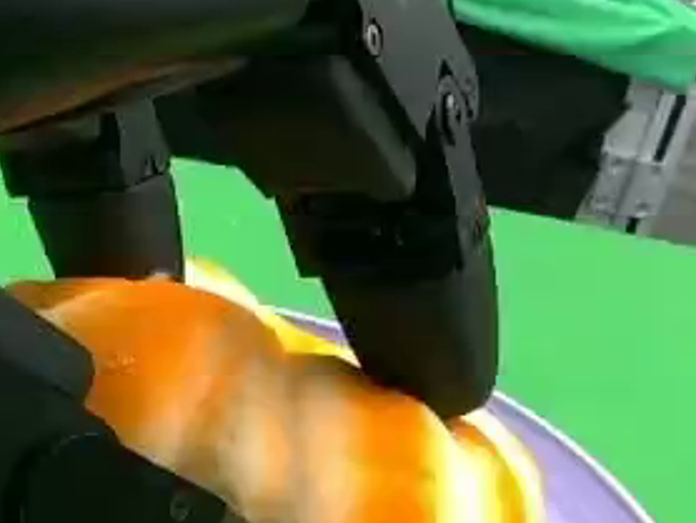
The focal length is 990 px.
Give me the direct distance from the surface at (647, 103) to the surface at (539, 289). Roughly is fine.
60 cm

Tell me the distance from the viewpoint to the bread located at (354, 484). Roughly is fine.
14 cm

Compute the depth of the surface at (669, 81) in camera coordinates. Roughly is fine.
95 cm

